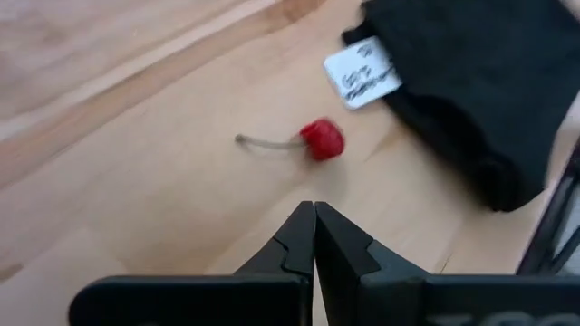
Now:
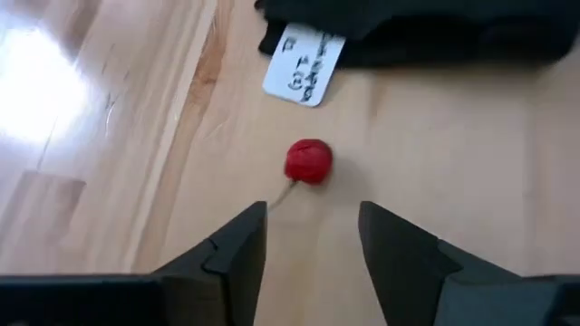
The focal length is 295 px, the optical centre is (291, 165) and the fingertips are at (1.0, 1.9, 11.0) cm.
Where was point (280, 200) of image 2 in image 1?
[277, 148]
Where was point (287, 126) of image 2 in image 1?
[320, 103]
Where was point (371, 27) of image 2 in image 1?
[429, 93]
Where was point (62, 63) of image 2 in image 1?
out of view
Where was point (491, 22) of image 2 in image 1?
[495, 154]
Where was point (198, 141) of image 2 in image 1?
[246, 49]
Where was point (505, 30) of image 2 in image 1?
[495, 167]
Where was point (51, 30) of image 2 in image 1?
out of view
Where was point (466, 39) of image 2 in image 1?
[470, 152]
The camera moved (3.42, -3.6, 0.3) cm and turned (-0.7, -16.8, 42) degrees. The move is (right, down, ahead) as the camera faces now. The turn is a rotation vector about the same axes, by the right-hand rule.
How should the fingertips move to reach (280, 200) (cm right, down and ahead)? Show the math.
In image 1: (277, 148)
Lens distortion: small
Corrected for the turn = (277, 148) rotated by (0.7, 16.8, -42) degrees = (348, 127)
Parallax in y = 127 - 200 = -73 px
Pixels from centre = 127 - 165 = -38 px
Depth = (focal length · move down - pixels from centre · move ahead) / parallax = (295 · (-3.6) - (-38) · 0.3) / (-73) = (-1062 - (-11.4)) / (-73) = -1050.6 / (-73) = 14.4 cm
Right of the camera = (x - centre x) · depth / focal length = (280 - 291) · 14.4 / 295 = -0.5 cm
Down from the camera = (y - centre y) · depth / focal length = (200 - 165) · 14.4 / 295 = 1.7 cm
Offset = (right, down, depth) - fingertips = (-0.5, 1.7, 14.4) - (1.0, 1.9, 11.0) = (-1.5, -0.2, 3.4) cm
Is that point where the fingertips would close? no
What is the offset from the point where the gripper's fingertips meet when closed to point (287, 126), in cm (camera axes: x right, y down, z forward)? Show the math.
In image 1: (320, 103)
Lens distortion: small
Corrected for the turn = (320, 103) rotated by (0.7, 16.8, -42) degrees = (350, 61)
Parallax in y = 61 - 126 = -65 px
Pixels from centre = 61 - 165 = -104 px
Depth = (focal length · move down - pixels from centre · move ahead) / parallax = (295 · (-3.6) - (-104) · 0.3) / (-65) = (-1062 - (-31.2)) / (-65) = -1030.8 / (-65) = 15.9 cm
Right of the camera = (x - centre x) · depth / focal length = (287 - 291) · 15.9 / 295 = -0.2 cm
Down from the camera = (y - centre y) · depth / focal length = (126 - 165) · 15.9 / 295 = -2.1 cm
Offset = (right, down, depth) - fingertips = (-0.2, -2.1, 15.9) - (1.0, 1.9, 11.0) = (-1.2, -4.0, 4.9) cm
Is that point where the fingertips would close? no
